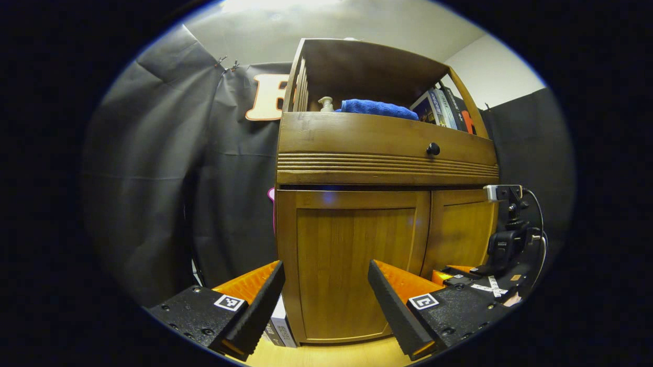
**Estimate the distance between the camera and the point at [218, 102]. Round it. Spell it out.**
fifty-five centimetres

**Measure the straight-line distance from the point at [310, 162] to the point at [311, 70]. Round it. Spell it out.**
fifty-three centimetres

**Which is further into the scene, the point at [344, 240] or the point at [231, 269]?**
the point at [231, 269]

**Please report the distance between the lens and the point at [310, 162]. Round it. Spell it out.**
twenty-five centimetres

**Please tell me the depth of the point at [436, 179] as seen from the camera. Round it. Spell it out.**
twenty-six centimetres

